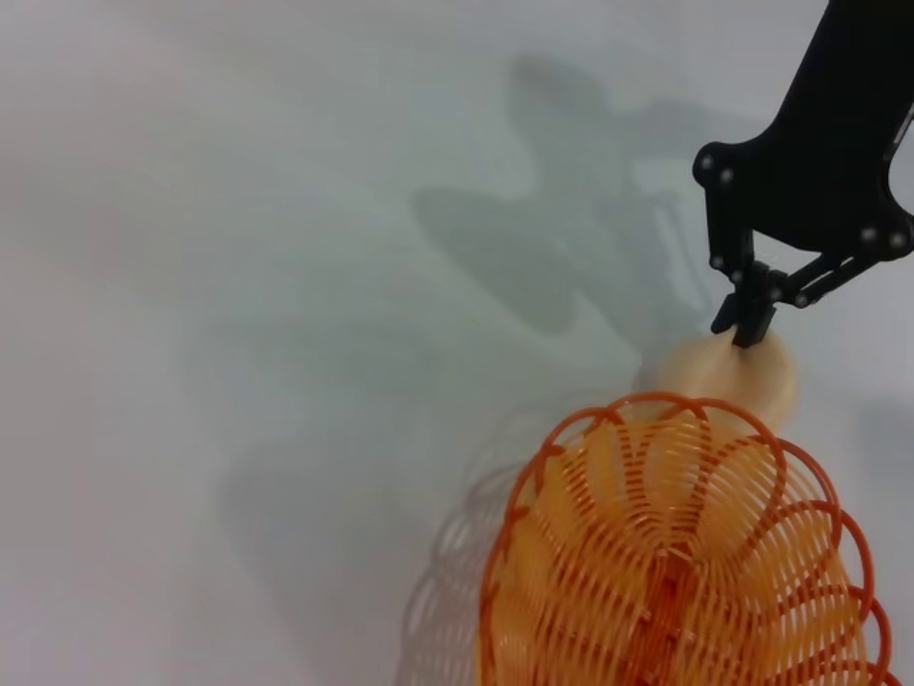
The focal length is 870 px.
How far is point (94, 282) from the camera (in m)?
0.350
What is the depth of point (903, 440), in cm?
42.1
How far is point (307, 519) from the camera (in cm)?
31.1
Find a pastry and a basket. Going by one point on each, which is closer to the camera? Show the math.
Pastry: pixel (736, 379), depth ≈ 38.0 cm
Basket: pixel (673, 550), depth ≈ 32.1 cm
Depths: 32.1 < 38.0
Closer: basket
